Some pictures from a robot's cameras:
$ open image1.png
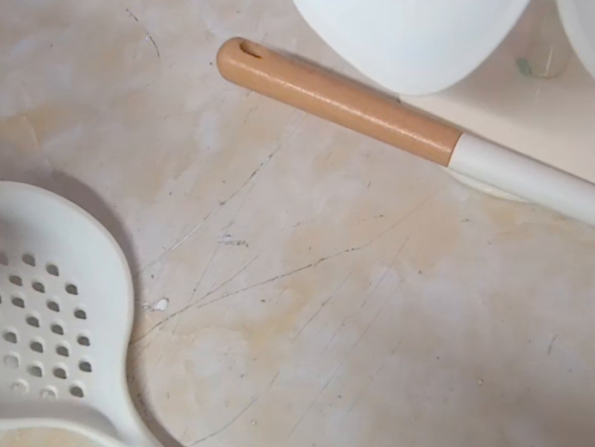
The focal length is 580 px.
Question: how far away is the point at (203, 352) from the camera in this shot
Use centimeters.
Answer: 26.4 cm

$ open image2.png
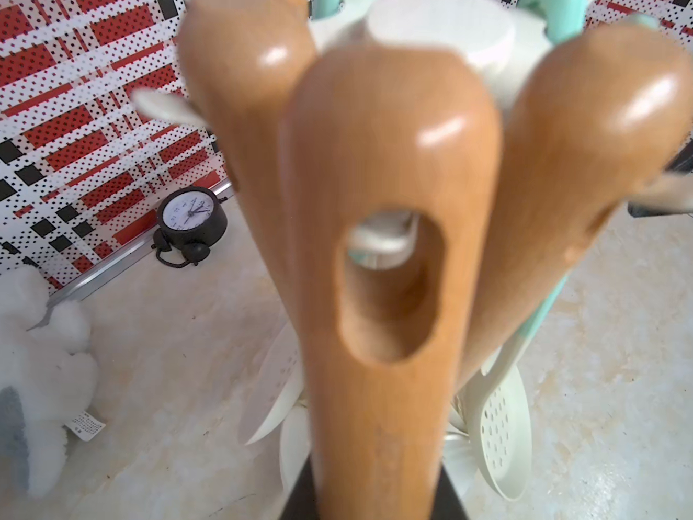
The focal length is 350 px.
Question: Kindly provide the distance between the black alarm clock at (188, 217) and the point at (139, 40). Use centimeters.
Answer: 21.2 cm

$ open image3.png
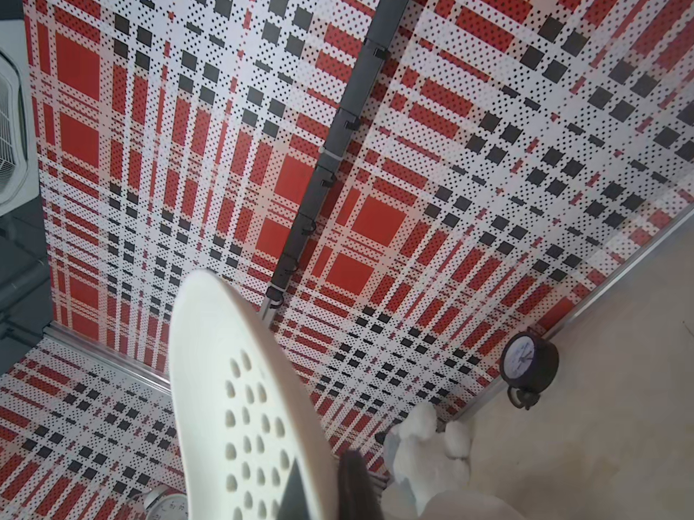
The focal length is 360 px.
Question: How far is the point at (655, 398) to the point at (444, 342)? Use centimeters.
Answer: 34.4 cm

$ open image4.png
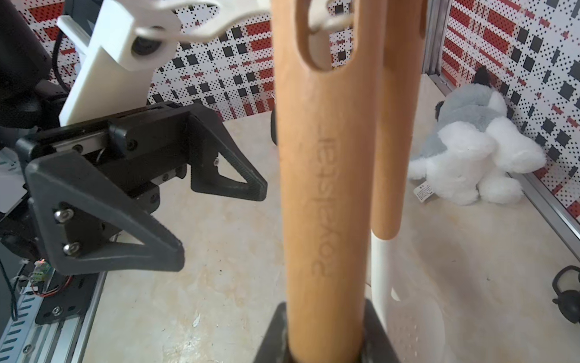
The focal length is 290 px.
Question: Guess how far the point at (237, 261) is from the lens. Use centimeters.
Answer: 49.2 cm

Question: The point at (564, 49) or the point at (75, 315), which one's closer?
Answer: the point at (564, 49)

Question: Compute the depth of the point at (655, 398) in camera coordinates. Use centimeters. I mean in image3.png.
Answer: 42.5 cm

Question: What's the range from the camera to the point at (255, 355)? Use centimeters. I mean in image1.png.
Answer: 25.9 cm

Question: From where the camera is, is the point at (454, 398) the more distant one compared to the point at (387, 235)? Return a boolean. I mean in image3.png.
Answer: true

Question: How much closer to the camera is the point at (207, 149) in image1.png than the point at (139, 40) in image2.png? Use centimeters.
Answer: 12.2 cm

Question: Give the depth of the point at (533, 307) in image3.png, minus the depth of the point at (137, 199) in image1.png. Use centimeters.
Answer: 35.2 cm

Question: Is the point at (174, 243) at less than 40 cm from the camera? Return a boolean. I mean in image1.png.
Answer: true

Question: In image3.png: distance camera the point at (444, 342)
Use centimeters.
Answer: 73.3 cm

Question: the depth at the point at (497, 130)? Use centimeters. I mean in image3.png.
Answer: 51.9 cm

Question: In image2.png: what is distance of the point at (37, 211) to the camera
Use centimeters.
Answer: 46.9 cm

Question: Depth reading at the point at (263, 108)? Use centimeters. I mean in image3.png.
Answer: 53.5 cm

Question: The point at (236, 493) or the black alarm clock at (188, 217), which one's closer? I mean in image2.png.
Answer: the point at (236, 493)

